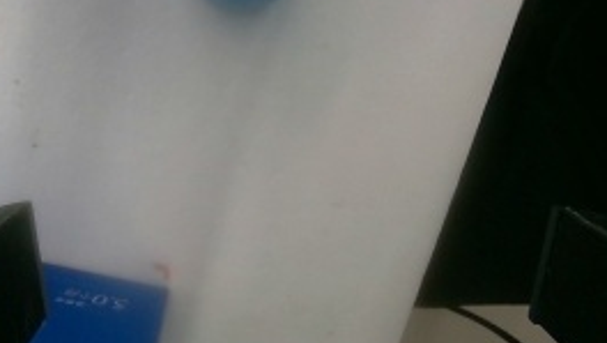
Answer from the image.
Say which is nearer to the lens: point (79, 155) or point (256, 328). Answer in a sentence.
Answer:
Out of point (79, 155) and point (256, 328), closest to the camera is point (79, 155).
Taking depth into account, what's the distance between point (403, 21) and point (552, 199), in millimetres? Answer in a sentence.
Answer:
The actual distance between point (403, 21) and point (552, 199) is close to 138 mm.
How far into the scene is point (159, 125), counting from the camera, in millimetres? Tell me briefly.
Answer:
Judging by eye, point (159, 125) is 246 mm from the camera.
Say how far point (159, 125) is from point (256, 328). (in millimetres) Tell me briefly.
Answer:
Point (159, 125) and point (256, 328) are 127 mm apart.
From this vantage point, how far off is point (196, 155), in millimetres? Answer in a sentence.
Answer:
The estimated depth of point (196, 155) from the camera is 253 mm.
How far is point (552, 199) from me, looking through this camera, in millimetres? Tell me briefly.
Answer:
The z-distance from the camera to point (552, 199) is 305 mm.
